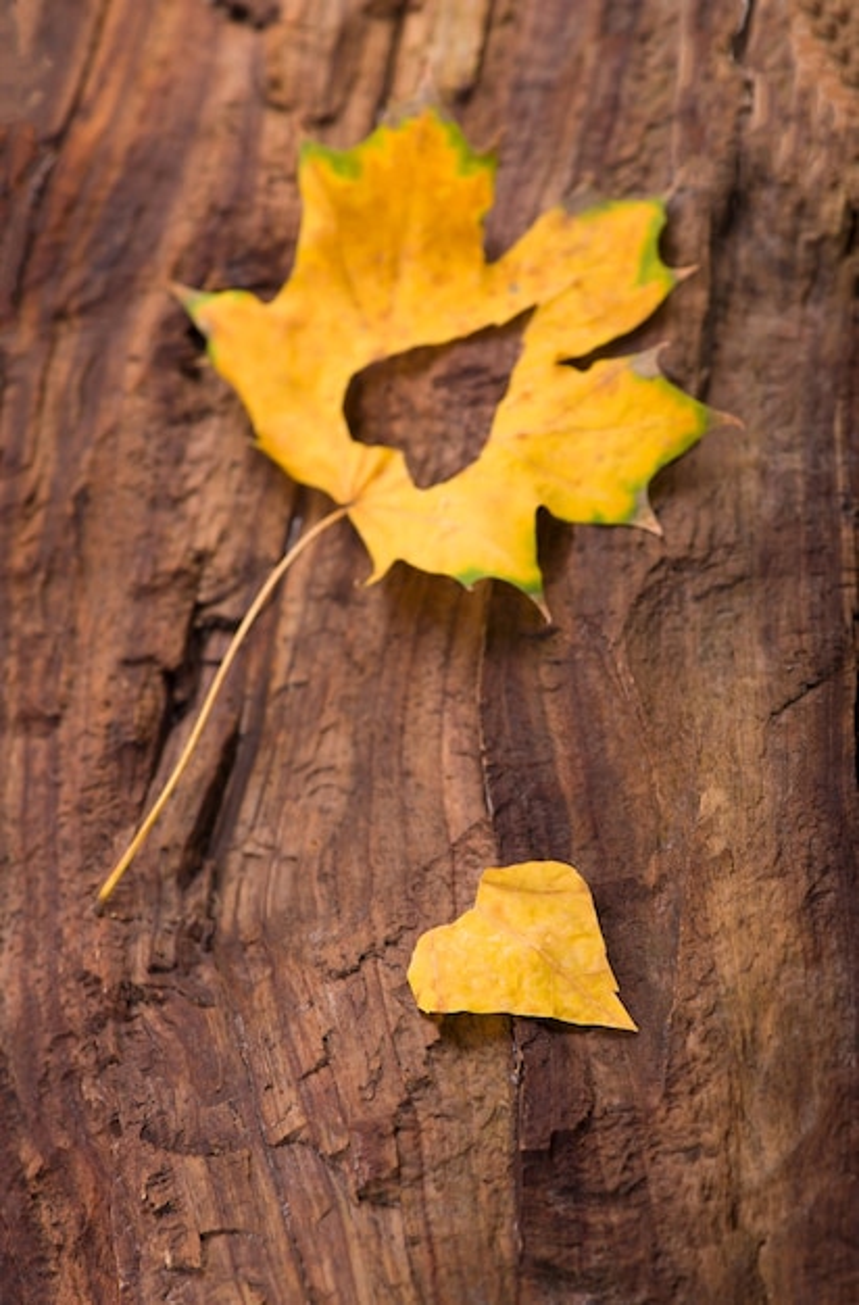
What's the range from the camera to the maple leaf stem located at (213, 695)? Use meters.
0.412 meters

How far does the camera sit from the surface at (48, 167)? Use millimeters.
468 millimeters

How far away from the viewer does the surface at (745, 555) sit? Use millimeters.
405 millimeters

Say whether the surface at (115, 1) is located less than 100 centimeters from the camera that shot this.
Yes

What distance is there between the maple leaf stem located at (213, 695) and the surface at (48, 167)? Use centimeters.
14.5 centimeters

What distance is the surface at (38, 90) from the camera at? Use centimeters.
47.7 centimeters

